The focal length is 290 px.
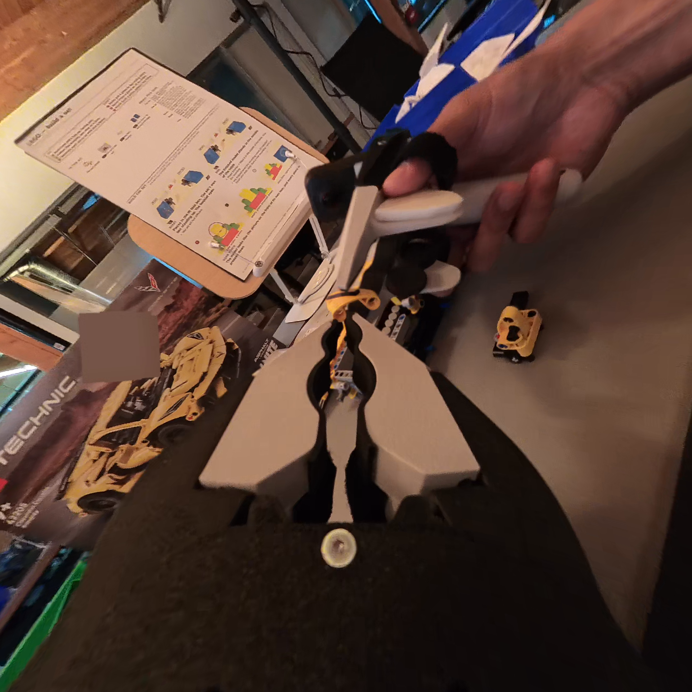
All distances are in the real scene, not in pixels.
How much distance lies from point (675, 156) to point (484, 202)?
0.428 ft

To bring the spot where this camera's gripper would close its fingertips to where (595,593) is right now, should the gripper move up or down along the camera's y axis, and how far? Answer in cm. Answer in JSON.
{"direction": "down", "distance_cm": 5.6}

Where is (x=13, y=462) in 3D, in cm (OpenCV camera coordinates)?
(-40.1, 14.0, 35.0)

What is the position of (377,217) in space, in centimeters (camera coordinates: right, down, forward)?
(1.7, -6.8, 15.4)

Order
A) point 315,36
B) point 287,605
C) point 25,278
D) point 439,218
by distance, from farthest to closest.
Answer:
point 315,36 → point 25,278 → point 439,218 → point 287,605

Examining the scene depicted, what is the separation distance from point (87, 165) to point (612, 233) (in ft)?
2.355

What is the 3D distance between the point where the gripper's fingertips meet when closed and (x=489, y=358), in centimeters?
11.9

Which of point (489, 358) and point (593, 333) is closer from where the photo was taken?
point (593, 333)

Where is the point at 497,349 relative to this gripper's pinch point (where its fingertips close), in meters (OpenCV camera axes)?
(0.100, 0.016, 0.040)

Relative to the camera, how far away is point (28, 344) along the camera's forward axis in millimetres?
1882

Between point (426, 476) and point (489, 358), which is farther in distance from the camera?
point (489, 358)

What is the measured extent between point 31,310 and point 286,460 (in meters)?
4.101

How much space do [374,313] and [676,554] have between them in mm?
213

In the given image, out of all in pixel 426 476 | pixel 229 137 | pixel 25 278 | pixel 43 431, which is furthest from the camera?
pixel 25 278

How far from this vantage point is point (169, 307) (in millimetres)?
464

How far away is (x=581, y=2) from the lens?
0.476 metres

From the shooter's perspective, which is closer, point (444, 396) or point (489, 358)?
point (444, 396)

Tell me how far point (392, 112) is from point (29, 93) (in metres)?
4.094

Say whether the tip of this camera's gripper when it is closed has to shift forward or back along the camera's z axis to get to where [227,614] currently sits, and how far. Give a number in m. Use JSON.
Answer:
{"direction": "back", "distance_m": 0.110}

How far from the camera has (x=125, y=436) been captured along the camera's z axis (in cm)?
40.9

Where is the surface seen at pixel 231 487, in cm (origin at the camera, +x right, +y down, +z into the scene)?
(-2.5, 3.1, 6.3)

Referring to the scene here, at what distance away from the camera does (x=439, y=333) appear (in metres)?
0.263

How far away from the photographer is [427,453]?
0.070 meters

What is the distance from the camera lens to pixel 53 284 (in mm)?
3729

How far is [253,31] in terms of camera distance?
12.631ft

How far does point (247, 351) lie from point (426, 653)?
51.8 cm

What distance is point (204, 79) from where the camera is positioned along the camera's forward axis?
3.670 metres
